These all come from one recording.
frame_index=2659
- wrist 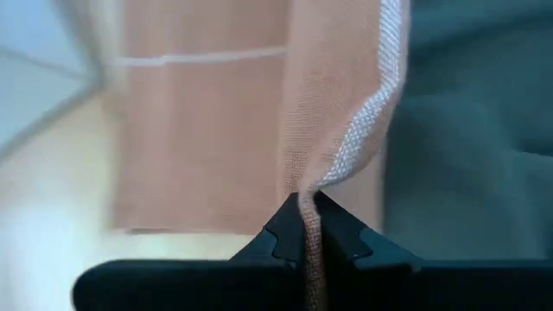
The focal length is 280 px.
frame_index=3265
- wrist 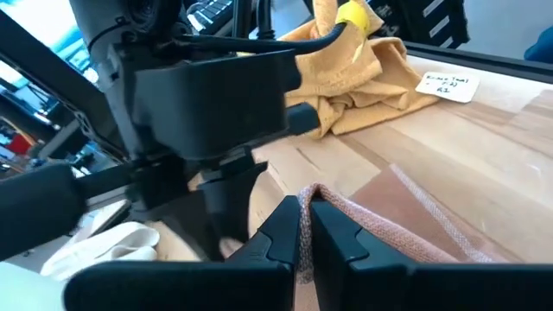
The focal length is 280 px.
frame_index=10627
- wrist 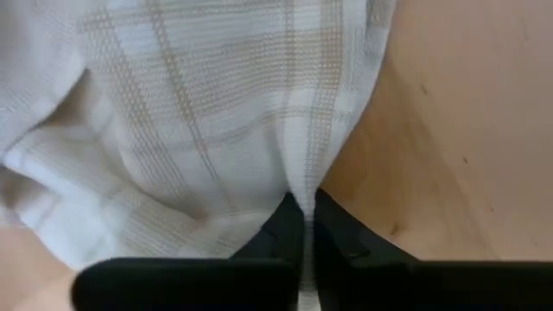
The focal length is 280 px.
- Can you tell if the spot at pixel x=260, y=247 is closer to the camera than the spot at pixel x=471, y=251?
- Yep.
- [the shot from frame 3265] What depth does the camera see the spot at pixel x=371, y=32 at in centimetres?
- 35.4 centimetres.
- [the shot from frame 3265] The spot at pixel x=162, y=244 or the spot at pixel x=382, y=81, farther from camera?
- The spot at pixel x=162, y=244.
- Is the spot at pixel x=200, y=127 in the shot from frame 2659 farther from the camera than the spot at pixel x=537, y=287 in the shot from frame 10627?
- Yep.
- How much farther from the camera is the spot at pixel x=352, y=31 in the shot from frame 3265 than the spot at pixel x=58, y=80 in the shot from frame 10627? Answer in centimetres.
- 17.9 centimetres.
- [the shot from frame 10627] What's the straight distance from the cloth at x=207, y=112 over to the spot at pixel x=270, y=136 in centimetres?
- 2.5 centimetres.
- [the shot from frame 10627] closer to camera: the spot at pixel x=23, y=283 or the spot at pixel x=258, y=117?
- The spot at pixel x=258, y=117.
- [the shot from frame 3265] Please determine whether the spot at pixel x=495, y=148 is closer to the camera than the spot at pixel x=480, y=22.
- Yep.
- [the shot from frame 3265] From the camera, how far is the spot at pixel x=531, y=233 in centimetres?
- 17.6 centimetres.
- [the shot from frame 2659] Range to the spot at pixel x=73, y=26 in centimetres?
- 25.7 centimetres.
